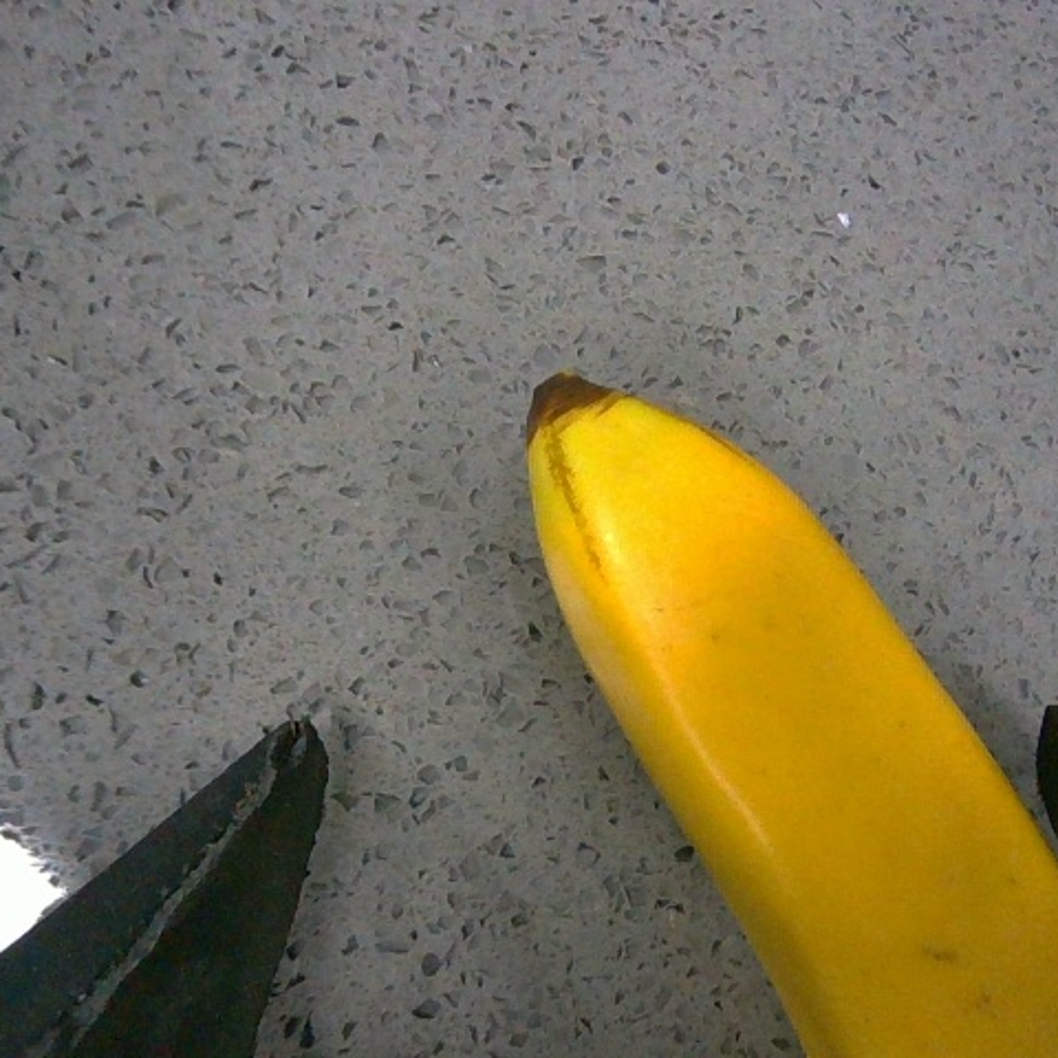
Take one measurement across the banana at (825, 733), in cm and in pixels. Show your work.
True span ~ 3.4 cm
Edges: (677, 818), (934, 672)
Apparent span = sqrt((934 - 677)**2 + (818 - 672)**2) = 296 px
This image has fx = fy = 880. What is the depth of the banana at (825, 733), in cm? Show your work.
Depth = focal length * true span / apparent span = 880 * 3.4 / 296 = 10.1 cm
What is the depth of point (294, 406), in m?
0.126
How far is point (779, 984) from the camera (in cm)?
9.9
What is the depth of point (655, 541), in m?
0.101
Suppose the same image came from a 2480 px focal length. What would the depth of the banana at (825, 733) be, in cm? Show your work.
Depth = focal length * true span / apparent span = 2480 * 3.4 / 296 = 28.5 cm
